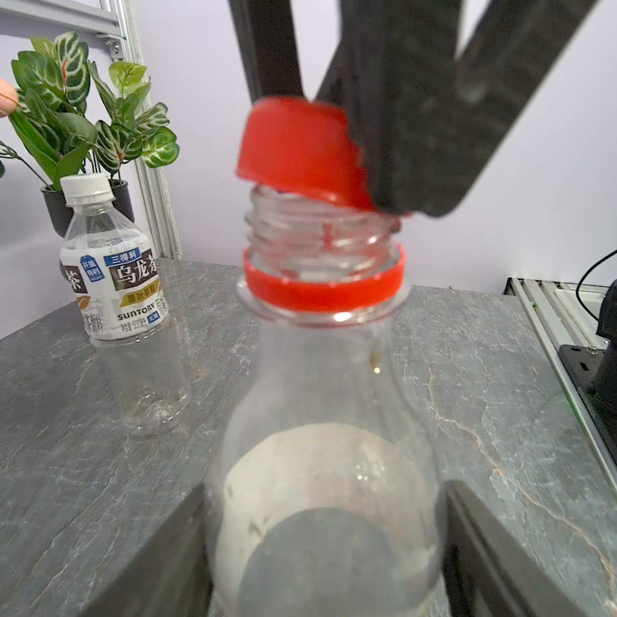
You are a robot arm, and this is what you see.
**Question:** gripper to the white cap near (87, 189) move?? left right up down fwd back
Report lengths in cm. Round it. Spell it out.
**Answer:** Left sixteen centimetres, up five centimetres and forward nineteen centimetres.

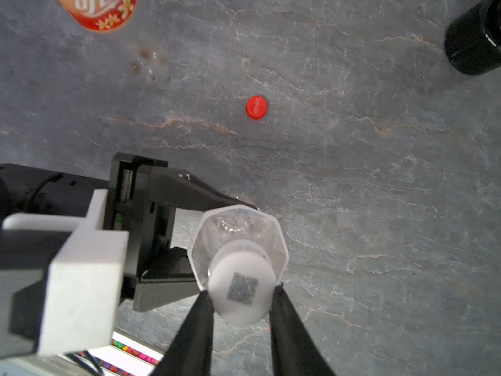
**Question:** gripper to the red cap near (255, 105) move?? left right up down fwd back
Report lengths in cm. Round it. Spell it out.
**Answer:** Right two centimetres, up five centimetres and forward twenty-five centimetres.

